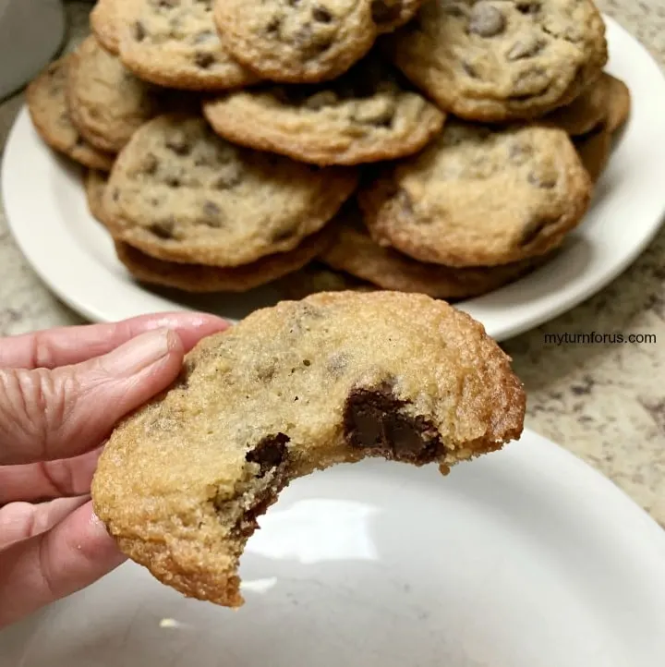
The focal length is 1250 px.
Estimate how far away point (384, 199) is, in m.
0.324
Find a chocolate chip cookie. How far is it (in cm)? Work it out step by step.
Pixel: (295, 421)
Edges: (99, 514), (487, 336)
Apparent span = sqrt((487 - 99)**2 + (514 - 336)**2) = 427 px
True span ~ 7.6 cm
Distance from the camera = focal length * true span / apparent span = 1250 * 7.6 / 427 = 22.2 cm
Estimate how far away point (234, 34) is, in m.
0.315
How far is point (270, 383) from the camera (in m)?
0.230
